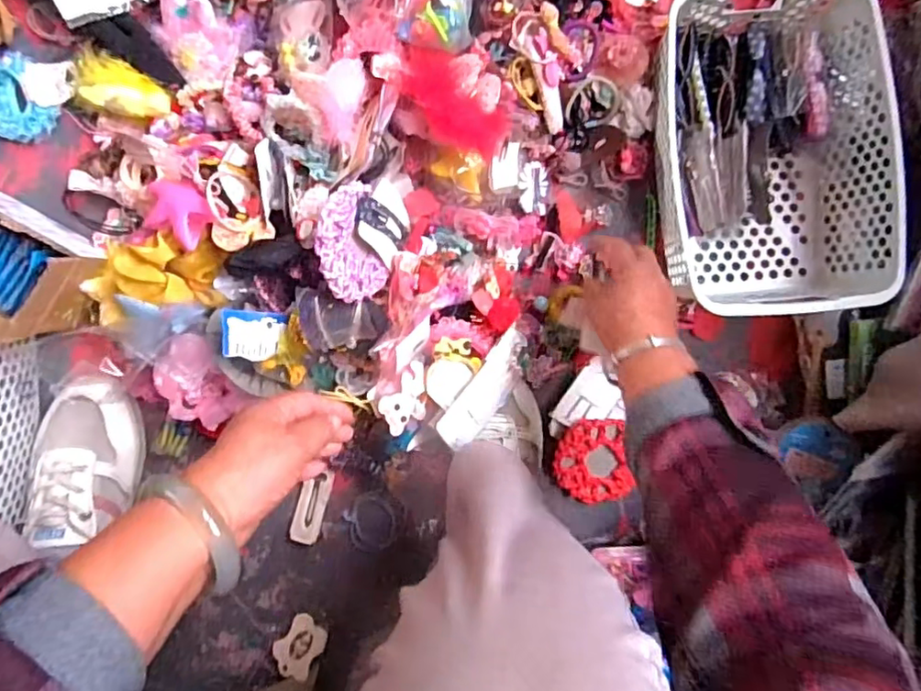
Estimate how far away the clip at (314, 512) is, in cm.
61.2
